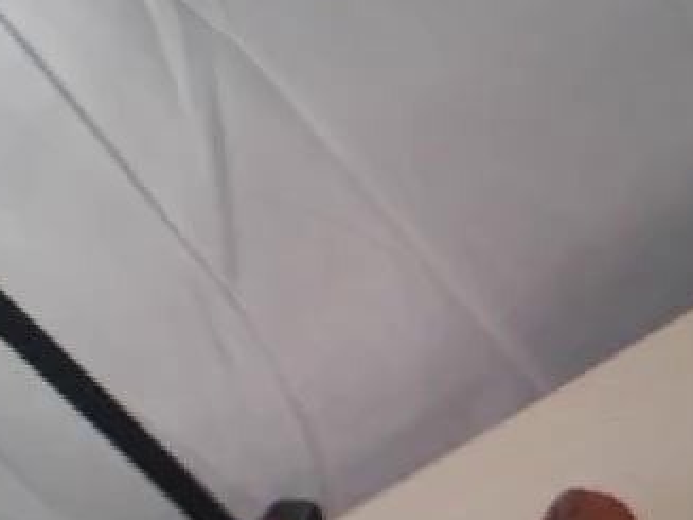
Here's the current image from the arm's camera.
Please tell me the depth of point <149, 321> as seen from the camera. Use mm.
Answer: 784
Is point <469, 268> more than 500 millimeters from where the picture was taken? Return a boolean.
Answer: true
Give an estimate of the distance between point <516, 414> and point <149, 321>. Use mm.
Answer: 281
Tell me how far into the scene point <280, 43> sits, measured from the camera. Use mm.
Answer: 691
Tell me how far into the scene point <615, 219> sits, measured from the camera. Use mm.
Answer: 724
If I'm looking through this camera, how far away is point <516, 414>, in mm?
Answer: 780
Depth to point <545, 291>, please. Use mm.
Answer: 751
